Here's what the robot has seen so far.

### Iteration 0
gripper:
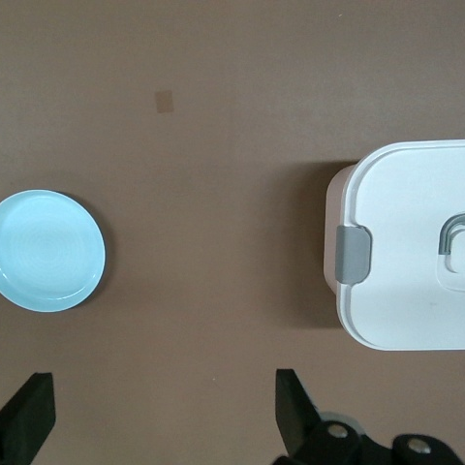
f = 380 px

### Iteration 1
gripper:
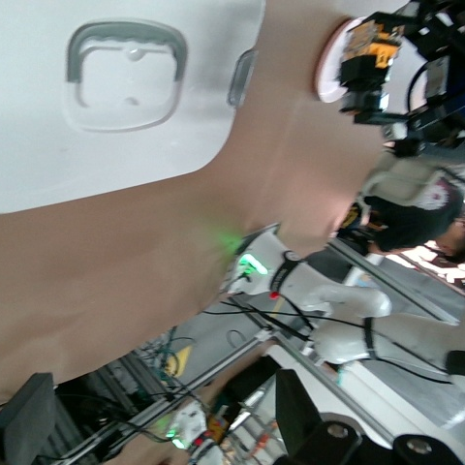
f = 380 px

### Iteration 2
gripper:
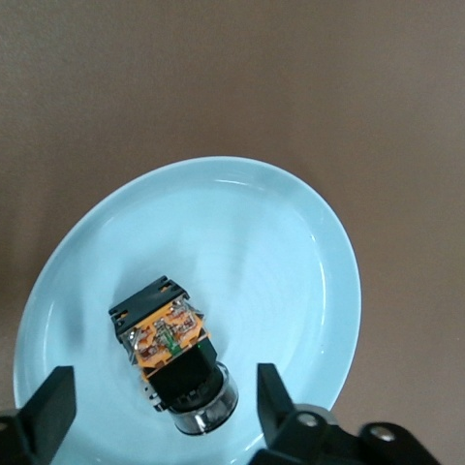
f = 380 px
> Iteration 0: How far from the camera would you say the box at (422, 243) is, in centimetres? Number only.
40.2
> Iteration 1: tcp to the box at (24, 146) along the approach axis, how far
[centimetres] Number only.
14.7
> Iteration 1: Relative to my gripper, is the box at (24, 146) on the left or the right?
left
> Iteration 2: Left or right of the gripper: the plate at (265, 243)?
right
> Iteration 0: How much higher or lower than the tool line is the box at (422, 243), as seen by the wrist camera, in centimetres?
up: 3.4
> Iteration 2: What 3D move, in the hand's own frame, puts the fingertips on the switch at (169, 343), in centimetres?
right: 0.2, up: 1.8, back: 0.5
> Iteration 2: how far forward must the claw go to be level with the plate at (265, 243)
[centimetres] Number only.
4.2
